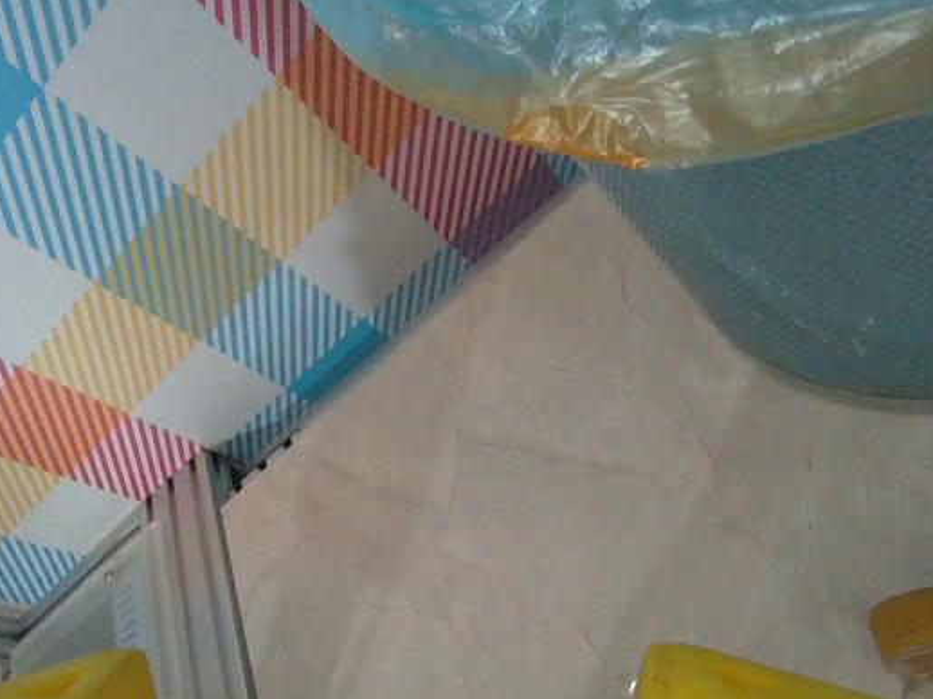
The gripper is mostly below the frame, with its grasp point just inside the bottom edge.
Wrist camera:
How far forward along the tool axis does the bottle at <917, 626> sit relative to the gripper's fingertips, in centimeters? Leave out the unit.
10.2
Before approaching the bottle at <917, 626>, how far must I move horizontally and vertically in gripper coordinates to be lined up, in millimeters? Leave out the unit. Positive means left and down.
[-167, 84]
